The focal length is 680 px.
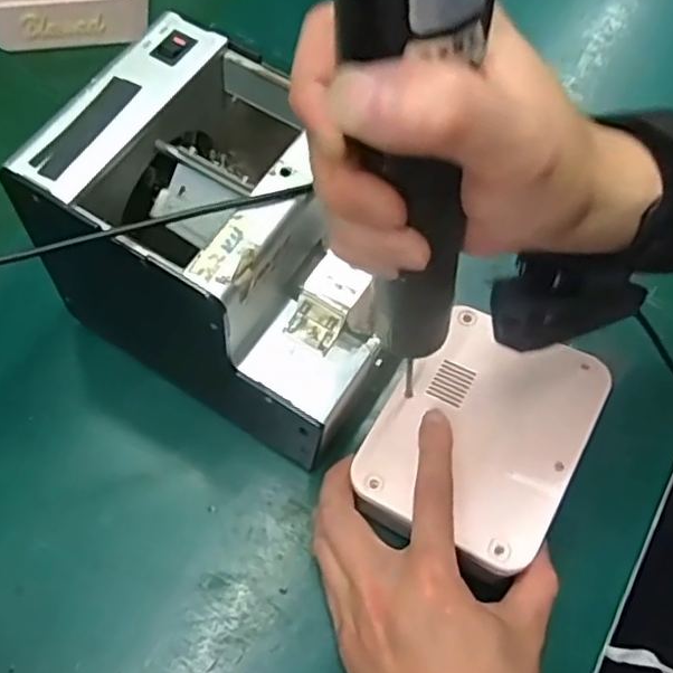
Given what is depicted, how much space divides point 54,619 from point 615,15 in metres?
0.612

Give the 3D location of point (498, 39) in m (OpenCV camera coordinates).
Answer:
(0.049, -0.090, 0.217)

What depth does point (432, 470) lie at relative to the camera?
1.108 ft

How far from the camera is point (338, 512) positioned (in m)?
0.341

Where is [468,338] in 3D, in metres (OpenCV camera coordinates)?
(0.073, 0.001, 0.389)

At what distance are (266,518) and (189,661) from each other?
0.277 ft

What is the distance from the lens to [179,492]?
1.264ft

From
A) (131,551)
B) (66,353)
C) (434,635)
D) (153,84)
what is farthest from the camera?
(66,353)

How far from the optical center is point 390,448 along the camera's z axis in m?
0.359

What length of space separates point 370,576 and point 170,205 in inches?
7.93

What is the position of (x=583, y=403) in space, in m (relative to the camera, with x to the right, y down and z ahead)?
(0.127, 0.035, 0.367)

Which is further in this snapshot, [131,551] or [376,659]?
[131,551]

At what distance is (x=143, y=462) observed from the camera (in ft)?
1.276

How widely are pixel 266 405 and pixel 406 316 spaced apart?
0.131 meters

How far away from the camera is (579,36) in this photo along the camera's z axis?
0.578m

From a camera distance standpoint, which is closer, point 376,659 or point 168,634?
point 376,659

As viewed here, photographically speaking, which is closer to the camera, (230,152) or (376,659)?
(376,659)

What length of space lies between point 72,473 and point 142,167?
179 mm

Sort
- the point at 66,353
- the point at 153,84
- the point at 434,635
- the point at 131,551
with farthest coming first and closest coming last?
1. the point at 66,353
2. the point at 131,551
3. the point at 153,84
4. the point at 434,635

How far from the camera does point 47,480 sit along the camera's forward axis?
15.01 inches

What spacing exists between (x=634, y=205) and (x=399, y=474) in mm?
171

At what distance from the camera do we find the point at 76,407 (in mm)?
399

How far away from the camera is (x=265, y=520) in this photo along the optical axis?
384mm
